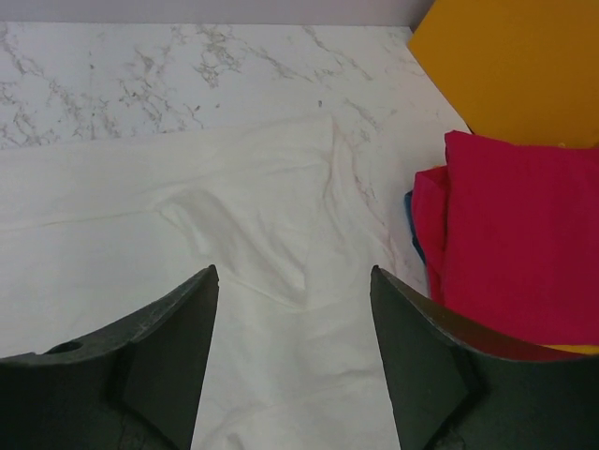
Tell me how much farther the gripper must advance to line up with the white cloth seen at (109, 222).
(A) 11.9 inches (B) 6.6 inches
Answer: B
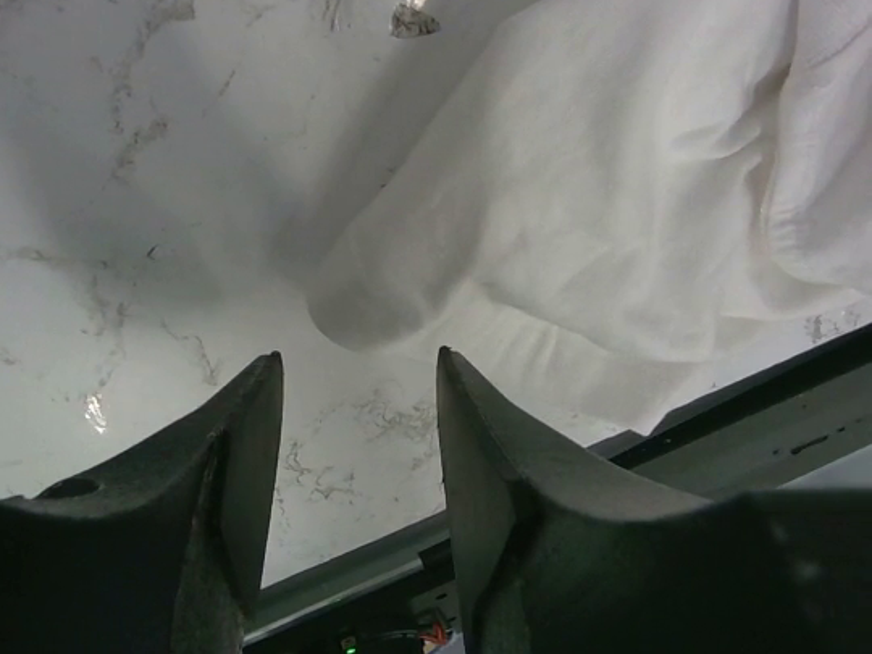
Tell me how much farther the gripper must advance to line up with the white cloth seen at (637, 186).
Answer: 0.9 inches
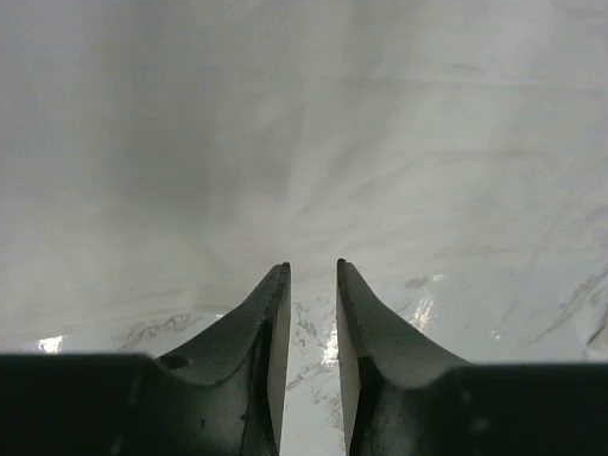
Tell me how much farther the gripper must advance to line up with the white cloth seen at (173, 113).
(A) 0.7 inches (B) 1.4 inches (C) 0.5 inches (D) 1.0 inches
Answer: B
